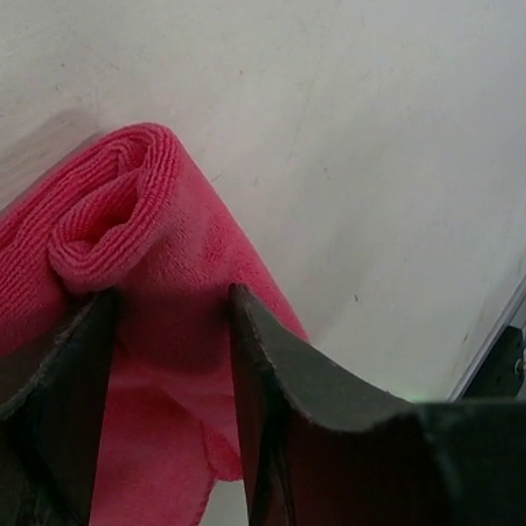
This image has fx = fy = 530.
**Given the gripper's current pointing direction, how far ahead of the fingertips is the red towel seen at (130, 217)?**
Approx. 9 mm

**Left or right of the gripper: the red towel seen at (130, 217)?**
Left

